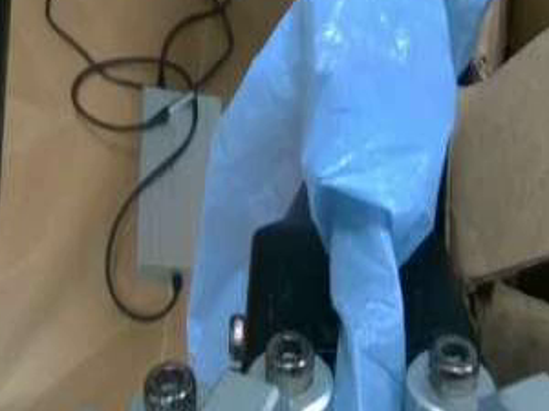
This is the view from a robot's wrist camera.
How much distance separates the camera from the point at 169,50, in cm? 108.5
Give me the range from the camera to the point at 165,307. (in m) 0.894
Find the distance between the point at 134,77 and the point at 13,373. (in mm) 424
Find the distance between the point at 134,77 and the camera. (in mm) 1038
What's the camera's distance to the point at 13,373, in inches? 31.7
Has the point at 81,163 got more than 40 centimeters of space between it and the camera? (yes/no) Yes
